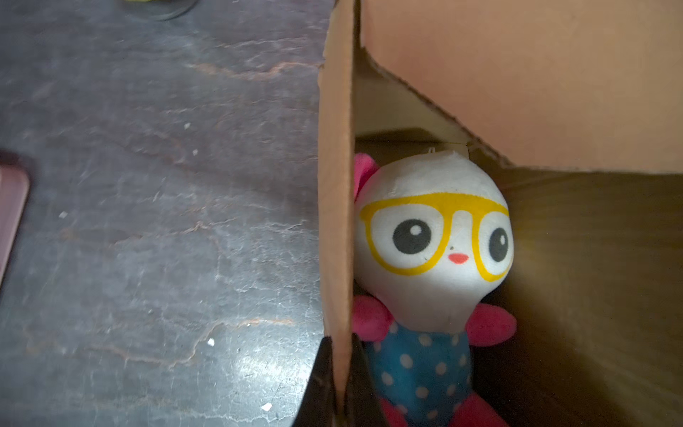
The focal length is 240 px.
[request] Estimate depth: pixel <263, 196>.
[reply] About 25.8 cm
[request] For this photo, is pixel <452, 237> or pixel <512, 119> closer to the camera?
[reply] Pixel <512, 119>
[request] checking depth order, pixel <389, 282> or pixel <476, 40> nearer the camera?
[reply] Pixel <476, 40>
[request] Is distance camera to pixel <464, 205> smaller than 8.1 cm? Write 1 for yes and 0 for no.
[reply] 0
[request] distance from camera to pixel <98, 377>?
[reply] About 22.6 cm
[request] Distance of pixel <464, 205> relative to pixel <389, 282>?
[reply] About 6.4 cm
